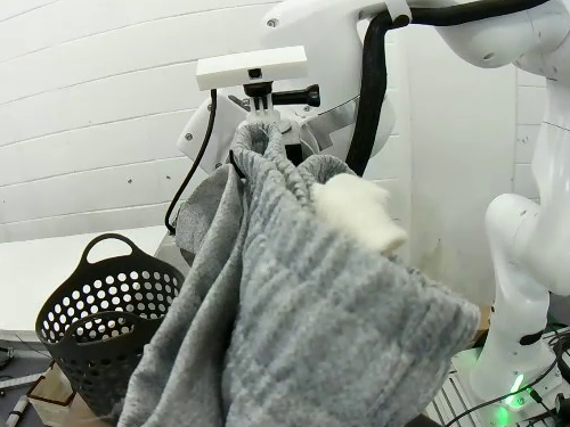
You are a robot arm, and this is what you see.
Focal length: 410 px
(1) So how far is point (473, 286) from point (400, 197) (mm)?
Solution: 657 millimetres.
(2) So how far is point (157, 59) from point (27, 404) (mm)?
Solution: 1705 millimetres.
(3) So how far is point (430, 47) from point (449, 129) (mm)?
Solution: 359 millimetres.
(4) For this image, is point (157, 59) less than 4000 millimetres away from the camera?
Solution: Yep.
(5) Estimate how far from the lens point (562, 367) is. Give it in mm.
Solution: 735 millimetres.
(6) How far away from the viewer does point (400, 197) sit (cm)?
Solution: 175.1 centimetres.
